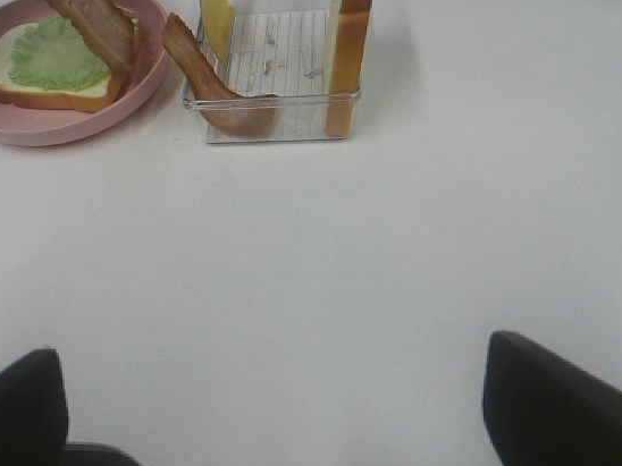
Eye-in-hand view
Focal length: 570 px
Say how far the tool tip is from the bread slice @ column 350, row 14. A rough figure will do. roughly 30 cm
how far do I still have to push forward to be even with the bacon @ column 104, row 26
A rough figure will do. About 40 cm.
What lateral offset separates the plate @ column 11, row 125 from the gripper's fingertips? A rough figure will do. About 21 cm to the left, I think.
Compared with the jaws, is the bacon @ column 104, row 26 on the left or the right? Going by the photo, left.
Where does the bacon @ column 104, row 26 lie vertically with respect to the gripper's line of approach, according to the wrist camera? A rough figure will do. It's 6 cm up.
